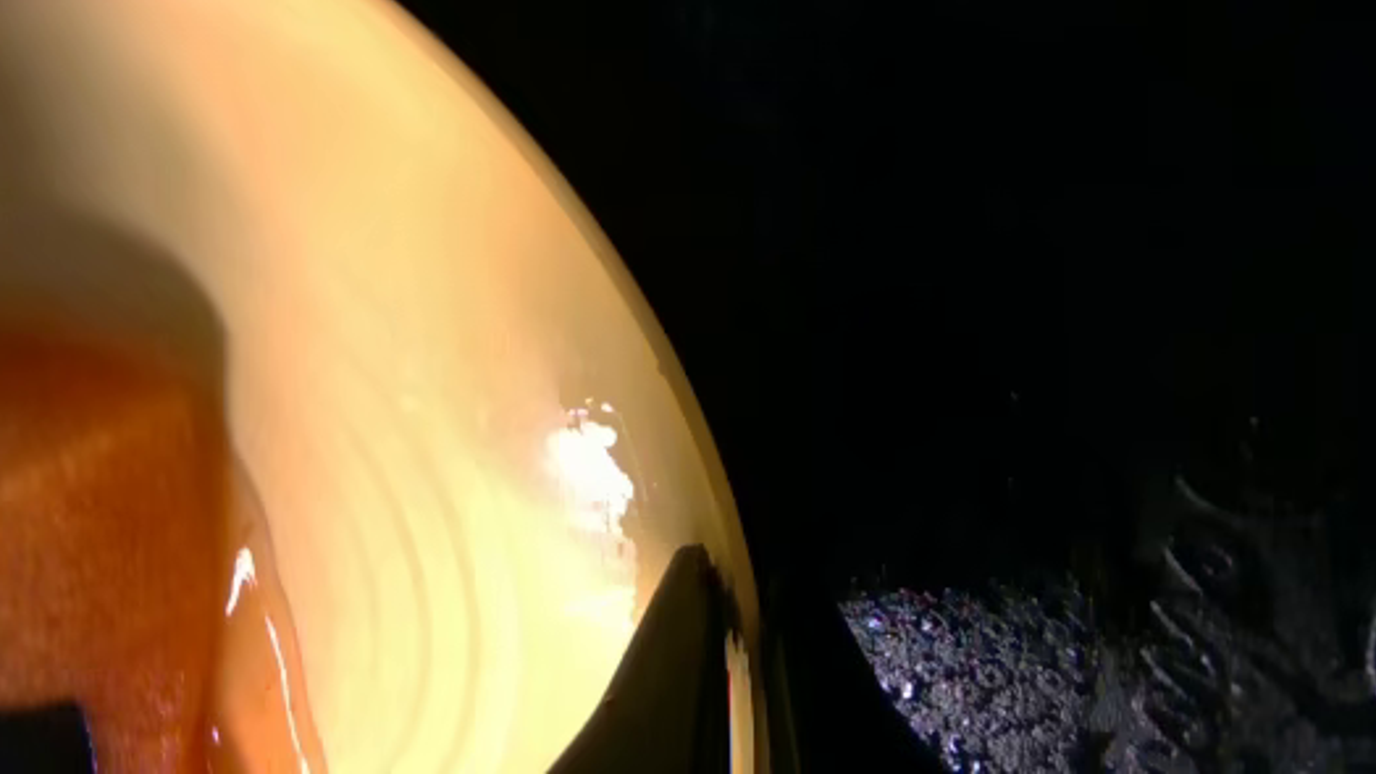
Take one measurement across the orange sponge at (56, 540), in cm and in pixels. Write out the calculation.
Physical size ≈ 4.8 cm
Endpoints: (56, 337), (56, 699)
Size in the image = 699 - 337 = 362 px
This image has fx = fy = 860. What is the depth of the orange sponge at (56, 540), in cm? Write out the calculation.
Distance from the camera = focal length × physical size / size in the image = 860 × 4.8 / 362 = 11.4 cm
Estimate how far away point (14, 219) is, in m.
0.11
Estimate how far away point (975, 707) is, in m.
0.10
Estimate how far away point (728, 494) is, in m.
0.09
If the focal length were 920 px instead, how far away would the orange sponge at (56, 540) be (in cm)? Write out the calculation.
Distance from the camera = focal length × physical size / size in the image = 920 × 4.8 / 362 = 12.2 cm
